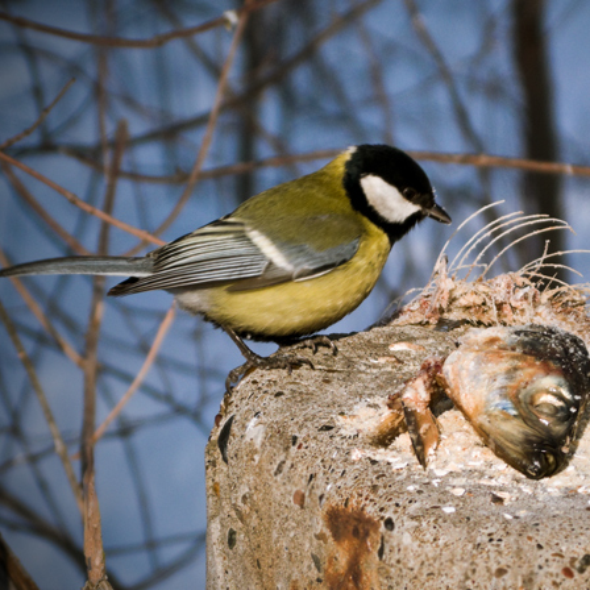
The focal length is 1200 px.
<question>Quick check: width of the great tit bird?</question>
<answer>about 4.5cm</answer>
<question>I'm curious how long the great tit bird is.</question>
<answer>about 13.5cm</answer>
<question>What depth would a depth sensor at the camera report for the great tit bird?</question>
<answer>about 36.6cm</answer>
